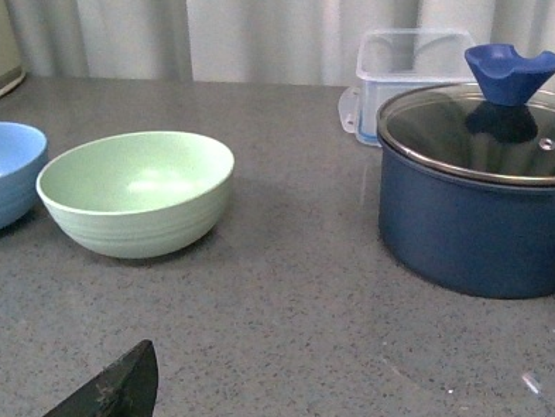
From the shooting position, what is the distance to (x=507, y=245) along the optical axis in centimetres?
32.7

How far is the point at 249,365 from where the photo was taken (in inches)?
12.36

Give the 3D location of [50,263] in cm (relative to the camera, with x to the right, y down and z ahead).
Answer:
(-16.1, 3.9, 41.4)

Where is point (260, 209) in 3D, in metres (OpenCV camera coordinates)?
(-0.013, 0.001, 0.471)

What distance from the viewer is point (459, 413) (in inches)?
10.78

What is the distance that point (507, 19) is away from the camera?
70.4 cm

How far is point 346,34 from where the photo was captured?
0.732m

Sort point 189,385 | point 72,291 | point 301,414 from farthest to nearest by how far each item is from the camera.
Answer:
point 72,291, point 189,385, point 301,414

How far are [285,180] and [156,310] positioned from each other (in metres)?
0.200

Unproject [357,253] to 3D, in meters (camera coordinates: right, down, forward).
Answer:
(0.059, 0.033, 0.406)

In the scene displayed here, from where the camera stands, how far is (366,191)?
492 mm

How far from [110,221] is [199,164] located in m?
0.116

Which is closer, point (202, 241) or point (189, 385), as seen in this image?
point (189, 385)

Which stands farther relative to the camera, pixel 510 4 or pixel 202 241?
pixel 510 4

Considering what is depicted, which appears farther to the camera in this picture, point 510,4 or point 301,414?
point 510,4

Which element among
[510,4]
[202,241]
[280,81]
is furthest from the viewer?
[280,81]

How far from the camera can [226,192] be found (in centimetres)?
41.2

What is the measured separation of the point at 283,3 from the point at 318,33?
0.059 meters

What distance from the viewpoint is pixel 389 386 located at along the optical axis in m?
0.293

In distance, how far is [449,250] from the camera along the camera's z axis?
0.347 metres

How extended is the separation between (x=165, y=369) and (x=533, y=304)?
22.9 centimetres

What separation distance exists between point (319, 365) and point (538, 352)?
127 millimetres

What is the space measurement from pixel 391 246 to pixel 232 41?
0.468 meters
